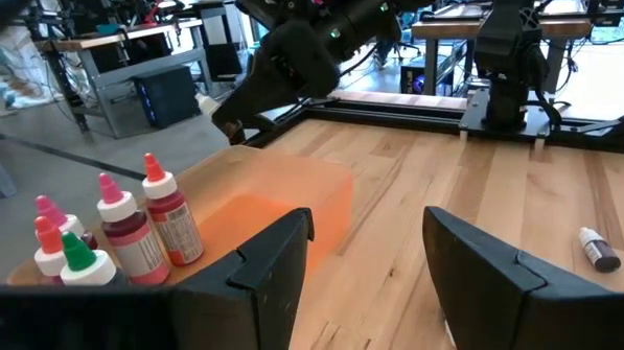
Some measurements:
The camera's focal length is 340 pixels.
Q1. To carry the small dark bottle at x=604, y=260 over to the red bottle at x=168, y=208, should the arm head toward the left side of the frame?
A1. yes

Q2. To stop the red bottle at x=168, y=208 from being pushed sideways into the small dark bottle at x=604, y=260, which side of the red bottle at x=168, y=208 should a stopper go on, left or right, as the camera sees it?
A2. right

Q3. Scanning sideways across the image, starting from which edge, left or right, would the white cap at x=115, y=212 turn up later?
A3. right

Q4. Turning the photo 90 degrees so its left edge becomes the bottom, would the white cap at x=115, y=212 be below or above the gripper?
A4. below

